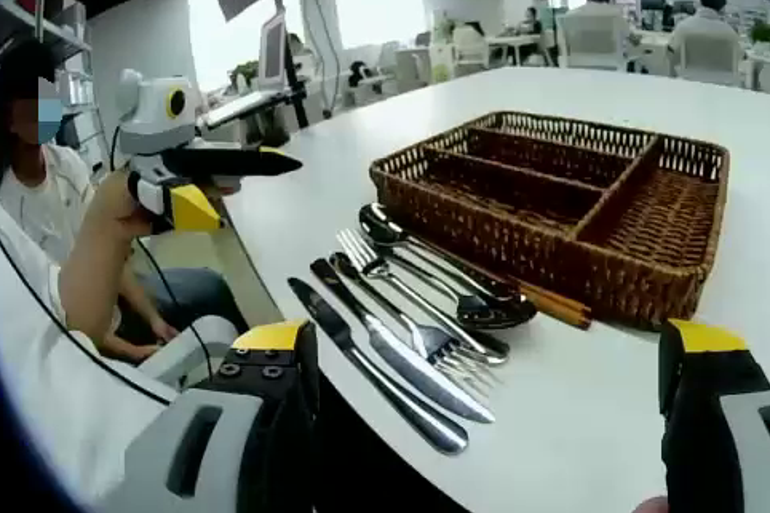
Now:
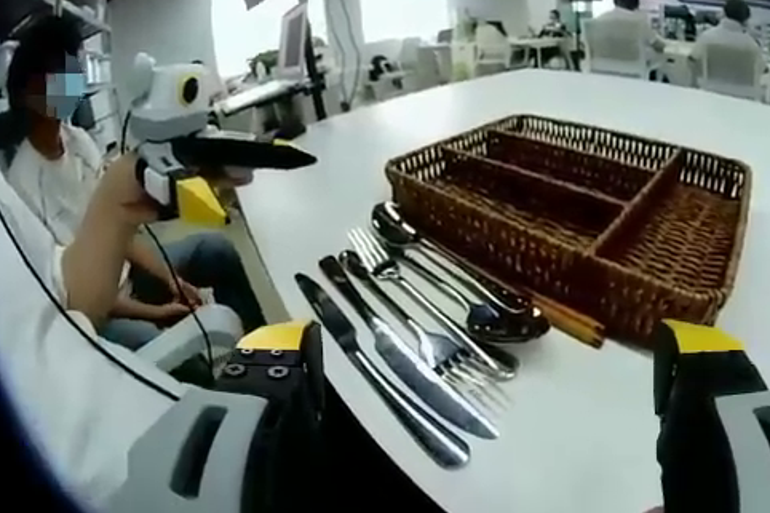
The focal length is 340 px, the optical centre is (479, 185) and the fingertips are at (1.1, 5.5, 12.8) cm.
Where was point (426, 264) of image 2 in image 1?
[414, 261]
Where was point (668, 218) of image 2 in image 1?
[649, 202]
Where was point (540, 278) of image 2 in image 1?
[525, 266]
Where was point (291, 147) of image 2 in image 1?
[277, 154]
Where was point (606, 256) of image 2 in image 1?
[587, 240]
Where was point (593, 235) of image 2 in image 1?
[574, 222]
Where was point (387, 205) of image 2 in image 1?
[373, 206]
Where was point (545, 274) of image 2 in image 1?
[530, 262]
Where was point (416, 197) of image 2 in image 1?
[400, 196]
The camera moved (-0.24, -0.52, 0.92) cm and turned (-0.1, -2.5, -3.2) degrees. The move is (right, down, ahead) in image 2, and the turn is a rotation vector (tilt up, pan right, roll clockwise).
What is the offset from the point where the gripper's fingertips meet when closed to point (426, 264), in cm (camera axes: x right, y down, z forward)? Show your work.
In image 1: (414, 261)
Lens distortion: small
Without the rotation = (414, 261) rotated by (0.1, 2.5, 3.2) degrees = (425, 256)
Disparity in y = 256 - 264 = -8 px, too small to triangulate
Depth by eye ≈ 29.3 cm
Right of the camera ≈ -4.8 cm
Down from the camera ≈ 7.0 cm
Offset = (right, down, depth) - fingertips = (-4.8, 7.0, 29.3) - (1.1, 5.5, 12.8) = (-5.9, 1.5, 16.5) cm
Between the fingers? no
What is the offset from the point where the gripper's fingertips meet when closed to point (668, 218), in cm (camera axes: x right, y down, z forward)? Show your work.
In image 1: (649, 202)
Lens distortion: too large to triangulate
Depth by eye ≈ 31.5 cm
Right of the camera ≈ 19.8 cm
Down from the camera ≈ 3.4 cm
Offset = (right, down, depth) - fingertips = (19.8, 3.4, 31.5) - (1.1, 5.5, 12.8) = (18.7, -2.1, 18.7) cm
Between the fingers? no
